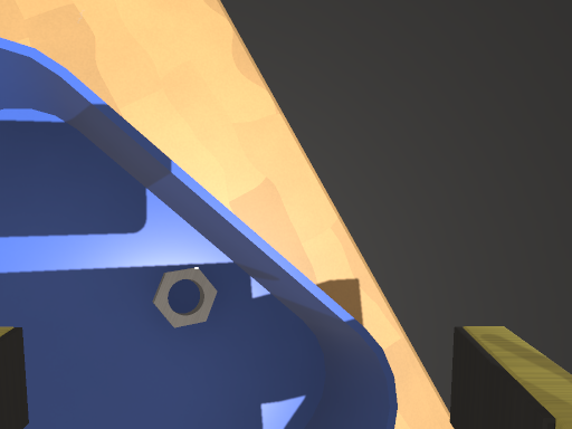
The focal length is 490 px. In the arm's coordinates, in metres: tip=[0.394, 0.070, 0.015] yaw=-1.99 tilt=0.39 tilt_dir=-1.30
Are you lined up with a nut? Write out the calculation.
Nut: at (201, 305)
Spot straight below the gripper: (209, 349)
Error right in the image ≈ -0.004 m
Error up in the image ≈ 0.014 m
Image right, in the arm's axes = (cos(yaw), sin(yaw)) = (cos(-1.99), sin(-1.99)) = (-0.407, -0.913)
Image up, in the arm's axes = (-sin(yaw), cos(yaw)) = (0.913, -0.407)
Move = error right · image right + error up · image up = -0.004 · (-0.407, -0.913) + 0.014 · (0.913, -0.407) = (0.014, -0.002) m
Target = tip + move = (0.394, 0.070) + (0.014, -0.002) = (0.408, 0.068) m
Distance to move = √(0.014² + (-0.002)²) = 0.014 m
Lined up (within 0.02 m)? 0.014 < 0.02, so yes
